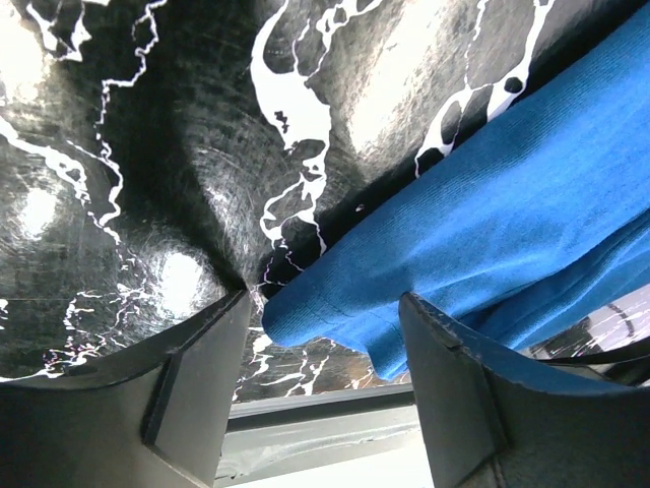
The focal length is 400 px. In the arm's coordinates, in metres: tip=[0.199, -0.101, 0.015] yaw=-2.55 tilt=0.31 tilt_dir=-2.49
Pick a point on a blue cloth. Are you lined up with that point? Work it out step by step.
Blue cloth: pixel (520, 234)
Spot straight below the gripper: (321, 299)
Error right in the image ≈ 0.079 m
Error up in the image ≈ 0.015 m
Image right, in the arm's axes = (cos(yaw), sin(yaw)) = (cos(-2.55), sin(-2.55)) = (-0.830, -0.558)
Image up, in the arm's axes = (-sin(yaw), cos(yaw)) = (0.558, -0.830)
Move = error right * image right + error up * image up = 0.079 * (-0.830, -0.558) + 0.015 * (0.558, -0.830) = (-0.057, -0.057) m
New position = tip + move = (0.199, -0.101) + (-0.057, -0.057) = (0.142, -0.158) m
Length of the move = sqrt((-0.057)^2 + (-0.057)^2) = 0.081 m
Lined up (within 0.02 m)? 0.081 >= 0.02, so no
